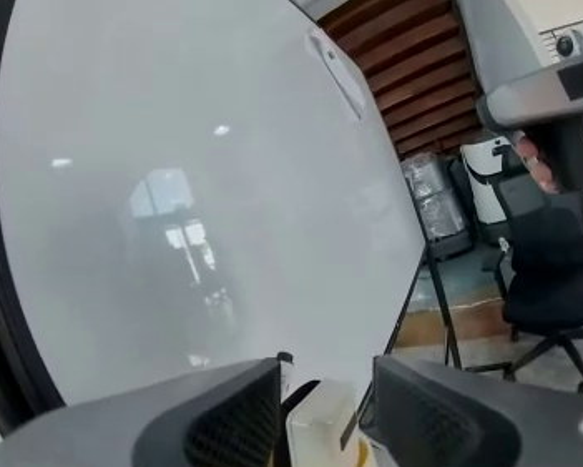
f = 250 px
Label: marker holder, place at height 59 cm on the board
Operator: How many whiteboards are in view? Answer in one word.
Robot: One
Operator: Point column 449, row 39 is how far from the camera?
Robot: ~5.7 feet
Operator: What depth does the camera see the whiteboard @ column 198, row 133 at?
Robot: ~0.8 feet
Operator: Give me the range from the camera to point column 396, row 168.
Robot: ~3.0 feet
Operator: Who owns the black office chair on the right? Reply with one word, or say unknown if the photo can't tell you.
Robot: Unknown
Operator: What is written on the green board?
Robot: The board is white and looks blank.
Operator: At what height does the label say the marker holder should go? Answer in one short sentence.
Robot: The label says it should go at a height of 59 cm.
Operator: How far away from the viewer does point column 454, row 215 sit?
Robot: ~6.8 feet
